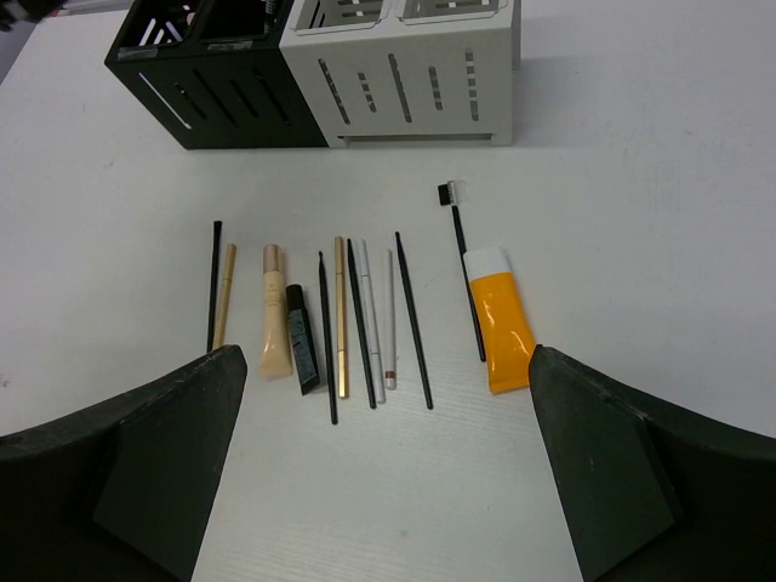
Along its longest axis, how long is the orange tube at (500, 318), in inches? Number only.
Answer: 5
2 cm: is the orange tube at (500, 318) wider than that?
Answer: Yes
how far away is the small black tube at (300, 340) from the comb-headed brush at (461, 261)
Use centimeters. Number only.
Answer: 15
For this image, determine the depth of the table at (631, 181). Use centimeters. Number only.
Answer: 41
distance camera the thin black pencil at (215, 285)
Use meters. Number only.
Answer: 0.47
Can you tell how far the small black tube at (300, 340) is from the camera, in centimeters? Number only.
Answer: 41
